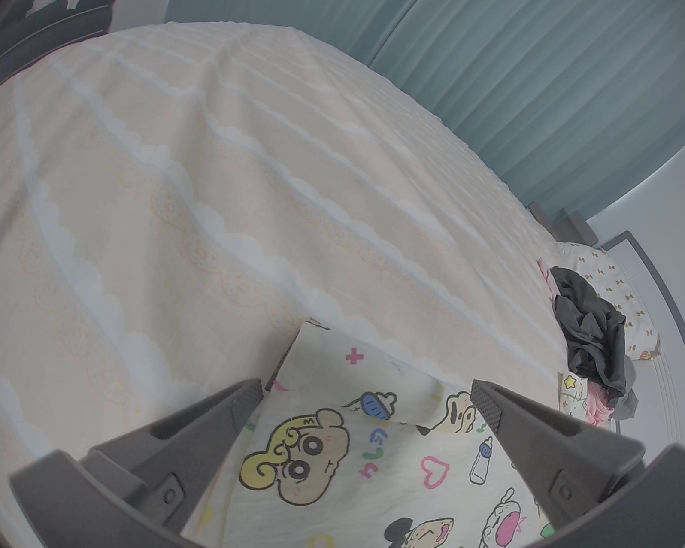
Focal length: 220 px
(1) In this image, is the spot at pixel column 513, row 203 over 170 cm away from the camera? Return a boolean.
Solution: False
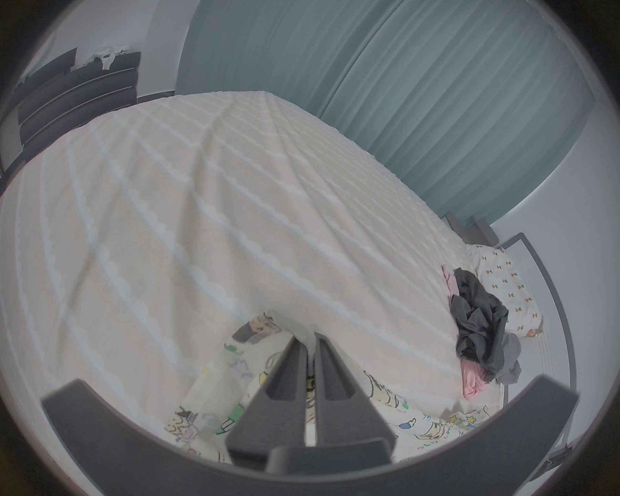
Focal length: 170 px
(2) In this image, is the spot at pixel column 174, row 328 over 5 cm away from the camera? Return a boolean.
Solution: True
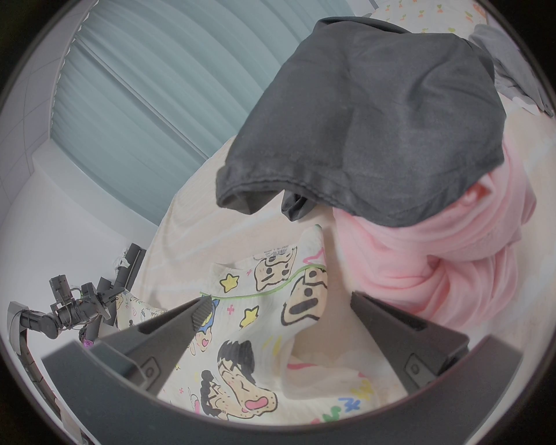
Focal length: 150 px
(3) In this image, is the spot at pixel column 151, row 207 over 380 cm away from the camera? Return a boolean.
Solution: False
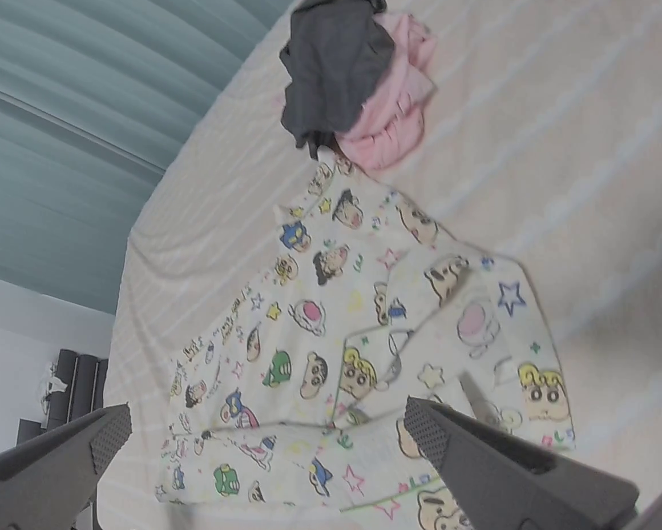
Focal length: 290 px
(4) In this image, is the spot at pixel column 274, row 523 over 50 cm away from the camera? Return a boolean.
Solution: False
